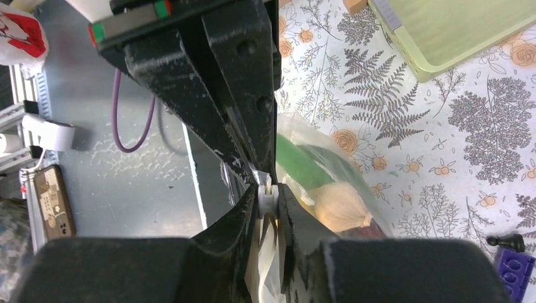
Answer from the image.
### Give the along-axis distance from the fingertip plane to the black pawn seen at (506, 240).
0.047 meters.

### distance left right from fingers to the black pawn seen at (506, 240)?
0.283 meters to the right.

